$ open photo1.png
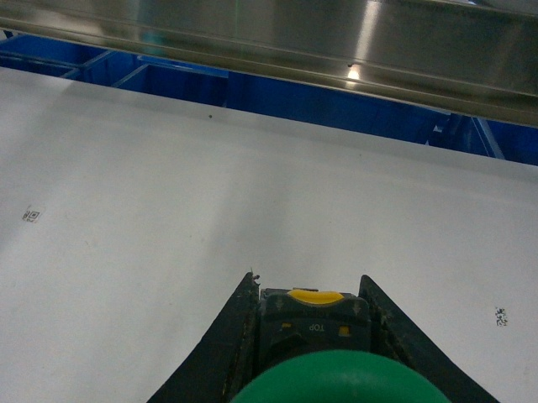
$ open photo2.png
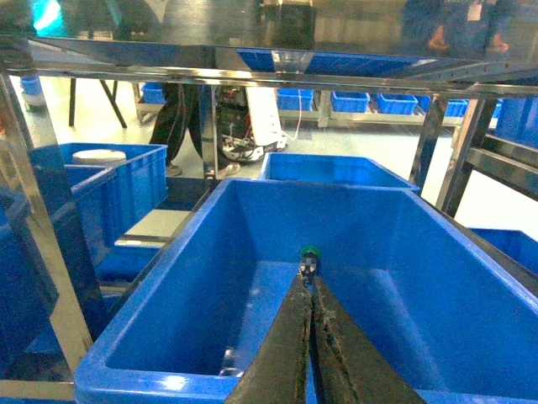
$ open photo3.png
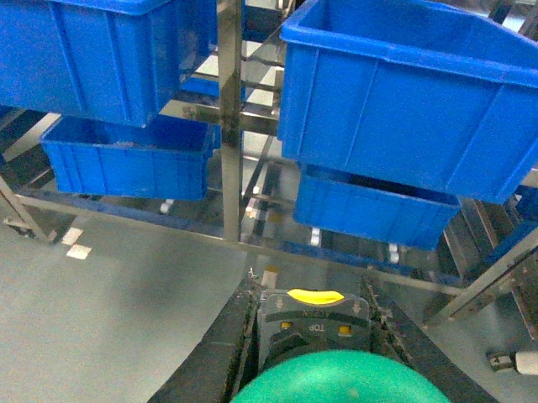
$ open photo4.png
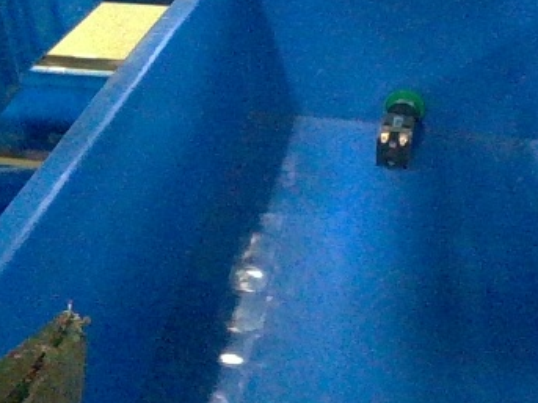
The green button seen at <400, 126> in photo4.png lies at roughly 567 mm from the camera.
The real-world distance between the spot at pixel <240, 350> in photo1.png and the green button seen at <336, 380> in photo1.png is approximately 22 mm.
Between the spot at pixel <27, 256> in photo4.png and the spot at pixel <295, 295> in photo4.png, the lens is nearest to the spot at pixel <27, 256> in photo4.png.
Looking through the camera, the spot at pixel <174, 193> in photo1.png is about 364 mm away.
